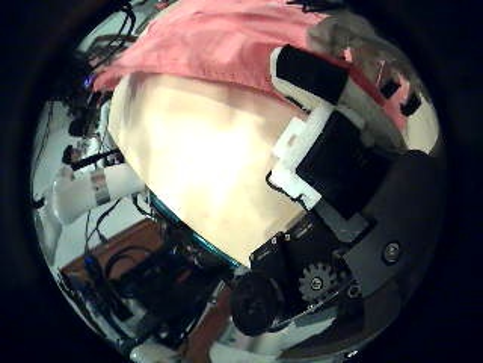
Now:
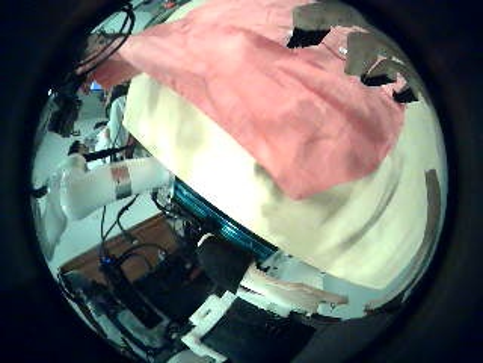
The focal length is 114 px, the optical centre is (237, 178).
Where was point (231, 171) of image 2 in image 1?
[180, 180]
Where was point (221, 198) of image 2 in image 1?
[176, 206]
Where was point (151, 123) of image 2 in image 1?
[125, 129]
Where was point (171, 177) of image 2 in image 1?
[145, 182]
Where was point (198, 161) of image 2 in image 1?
[156, 168]
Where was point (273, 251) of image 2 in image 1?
hidden
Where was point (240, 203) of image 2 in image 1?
[192, 212]
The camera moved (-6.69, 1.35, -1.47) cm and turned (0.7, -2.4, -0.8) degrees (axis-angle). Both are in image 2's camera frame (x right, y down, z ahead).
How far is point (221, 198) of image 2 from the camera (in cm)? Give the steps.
Same point in image 1: (176, 206)
Lens distortion: too large to triangulate
Depth ≈ 19.2 cm
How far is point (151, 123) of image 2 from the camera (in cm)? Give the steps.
Same point in image 1: (125, 129)
Lens distortion: too large to triangulate
Depth ≈ 24.1 cm
